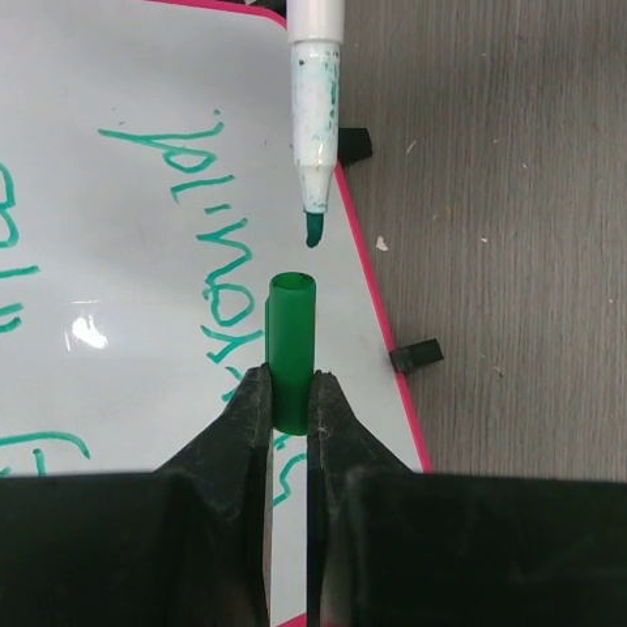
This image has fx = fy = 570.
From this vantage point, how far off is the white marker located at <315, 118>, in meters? It's roughly 0.098 m from the lens.
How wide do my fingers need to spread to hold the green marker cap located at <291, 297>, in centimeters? The green marker cap located at <291, 297>: about 1.1 cm.
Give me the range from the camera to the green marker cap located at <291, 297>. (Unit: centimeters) Close to 12.8 cm.
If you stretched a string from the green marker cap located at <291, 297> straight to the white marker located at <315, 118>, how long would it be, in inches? Looks like 1.7 in.
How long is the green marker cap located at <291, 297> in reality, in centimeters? close to 4.1 cm
